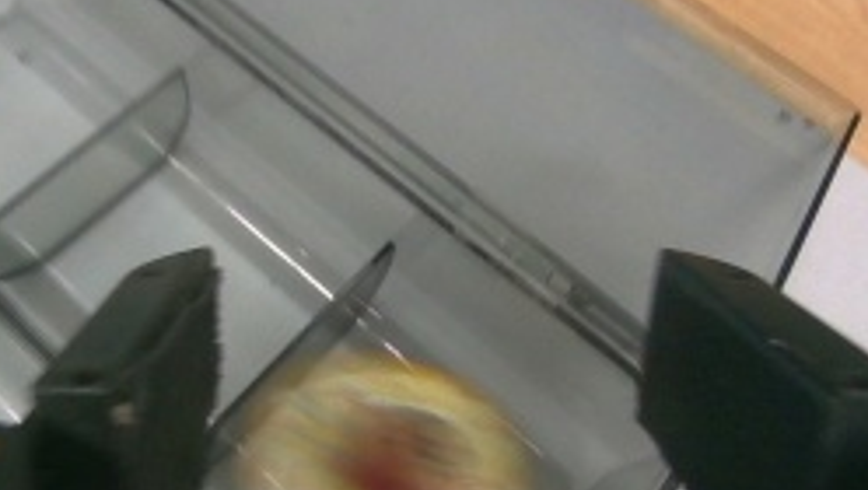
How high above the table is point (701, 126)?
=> ~0.0cm
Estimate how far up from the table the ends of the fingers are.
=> ~5.5cm
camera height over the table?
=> ~16.0cm
